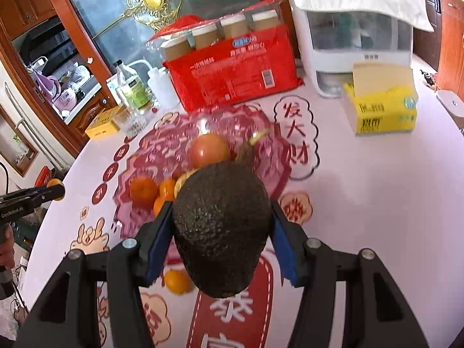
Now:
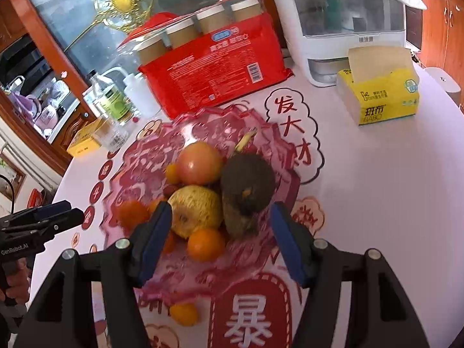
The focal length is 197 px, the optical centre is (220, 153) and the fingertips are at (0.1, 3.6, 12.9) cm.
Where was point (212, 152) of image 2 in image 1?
[221, 144]
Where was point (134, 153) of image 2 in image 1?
[151, 140]
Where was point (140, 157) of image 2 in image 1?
[156, 143]
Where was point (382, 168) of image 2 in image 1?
[373, 175]
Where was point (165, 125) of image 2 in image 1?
[182, 117]
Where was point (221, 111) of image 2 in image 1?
[233, 109]
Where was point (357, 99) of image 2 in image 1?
[356, 111]
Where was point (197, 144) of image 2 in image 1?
[208, 136]
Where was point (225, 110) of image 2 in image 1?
[236, 109]
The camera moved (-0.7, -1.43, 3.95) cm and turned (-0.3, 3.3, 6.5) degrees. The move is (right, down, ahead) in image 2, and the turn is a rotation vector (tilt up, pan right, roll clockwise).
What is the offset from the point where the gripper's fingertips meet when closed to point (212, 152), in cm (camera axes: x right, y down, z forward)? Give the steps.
Same point in image 1: (221, 144)
Lens distortion: small
Corrected for the turn = (221, 144) rotated by (0.3, -3.3, -6.5) degrees = (209, 144)
Disparity in y = 144 − 152 = -8 px, too small to triangulate
Depth ≈ 25.4 cm
Right of the camera = (x − centre x) × depth / focal length = (212 − 220) × 25.4 / 197 = -1.0 cm
Down from the camera = (y − centre y) × depth / focal length = (152 − 153) × 25.4 / 197 = -0.1 cm
Offset = (right, down, depth) − fingertips = (-1.0, -0.1, 25.4) − (0.1, 3.6, 12.9) = (-1.1, -3.7, 12.5) cm
Would the fingertips close on that exact spot? no
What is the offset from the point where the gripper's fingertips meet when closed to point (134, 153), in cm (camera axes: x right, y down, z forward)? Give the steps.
Same point in image 1: (151, 140)
Lens distortion: small
Corrected for the turn = (151, 140) rotated by (0.3, -3.3, -6.5) degrees = (137, 147)
Disparity in y = 147 − 153 = -6 px, too small to triangulate
Depth ≈ 31.5 cm
Right of the camera ≈ -14.7 cm
Down from the camera ≈ 0.1 cm
Offset = (right, down, depth) − fingertips = (-14.7, 0.1, 31.5) − (0.1, 3.6, 12.9) = (-14.8, -3.5, 18.6) cm
Would the fingertips close on that exact spot? no
